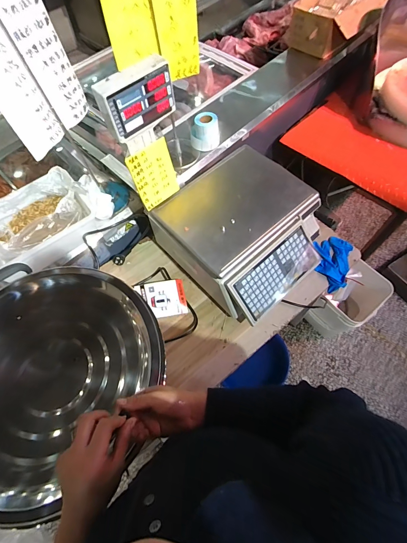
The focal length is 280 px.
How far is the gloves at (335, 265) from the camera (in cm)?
84.0
